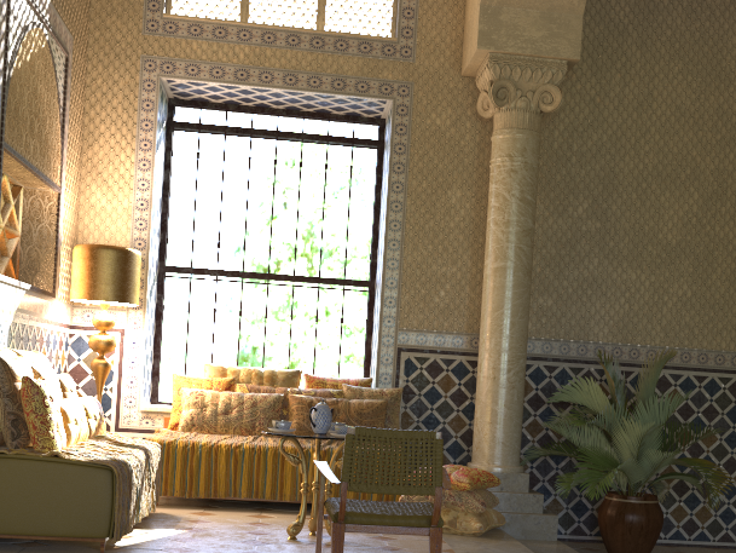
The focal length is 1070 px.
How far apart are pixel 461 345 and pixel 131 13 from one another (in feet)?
18.4

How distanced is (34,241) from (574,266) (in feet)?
21.0

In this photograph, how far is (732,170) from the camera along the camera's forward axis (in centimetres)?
1379

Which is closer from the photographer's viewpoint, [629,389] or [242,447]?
[242,447]

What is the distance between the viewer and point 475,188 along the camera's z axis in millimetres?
13515

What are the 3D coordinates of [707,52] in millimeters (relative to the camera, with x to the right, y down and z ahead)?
(4348, -2843, 13905)

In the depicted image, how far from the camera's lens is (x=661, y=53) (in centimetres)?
1386

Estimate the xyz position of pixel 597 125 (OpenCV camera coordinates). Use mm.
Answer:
(2907, -1896, 13708)

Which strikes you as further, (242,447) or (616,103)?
(616,103)

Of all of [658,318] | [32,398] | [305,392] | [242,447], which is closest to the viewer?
[32,398]

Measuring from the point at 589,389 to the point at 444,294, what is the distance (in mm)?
2246

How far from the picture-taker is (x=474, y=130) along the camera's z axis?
44.5ft

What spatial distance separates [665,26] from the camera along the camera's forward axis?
13892 mm

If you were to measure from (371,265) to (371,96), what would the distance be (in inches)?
86.3

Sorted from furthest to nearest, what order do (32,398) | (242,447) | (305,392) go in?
1. (305,392)
2. (242,447)
3. (32,398)

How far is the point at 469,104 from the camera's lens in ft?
44.6

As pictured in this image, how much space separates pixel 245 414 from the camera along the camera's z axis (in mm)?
12242

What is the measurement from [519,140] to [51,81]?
515 cm

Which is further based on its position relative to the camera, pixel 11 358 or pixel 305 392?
pixel 305 392

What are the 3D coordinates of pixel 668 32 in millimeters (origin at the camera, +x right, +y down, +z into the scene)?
(3835, -3086, 13888)

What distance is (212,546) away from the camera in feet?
29.7

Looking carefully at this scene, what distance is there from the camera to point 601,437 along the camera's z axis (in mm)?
11874

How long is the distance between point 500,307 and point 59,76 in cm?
543
